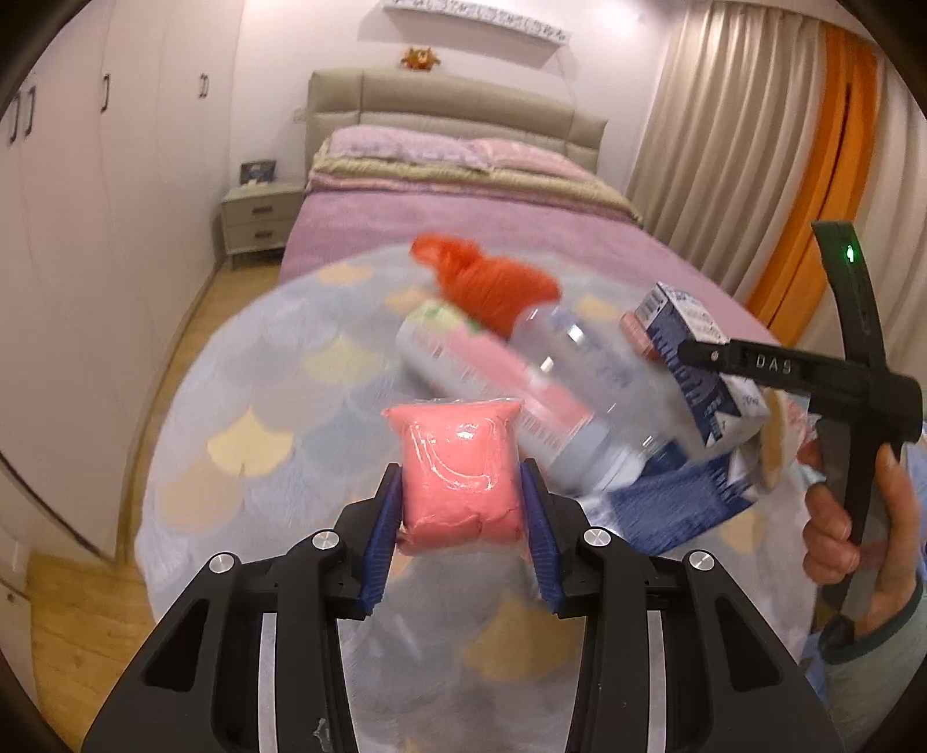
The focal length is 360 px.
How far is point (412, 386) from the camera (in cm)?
25.0
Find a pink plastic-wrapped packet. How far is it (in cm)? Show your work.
Position in the image: (462, 487)
Endpoints: (403, 479), (518, 467)
Span in the image = √((518 − 403)² + (479 − 467)²) = 116 px
Actual span ≈ 3.9 cm
Distance = focal length × actual span ÷ span in the image = 360 × 3.9 ÷ 116 = 12.1 cm
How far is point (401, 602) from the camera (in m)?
0.149
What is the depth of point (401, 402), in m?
0.238
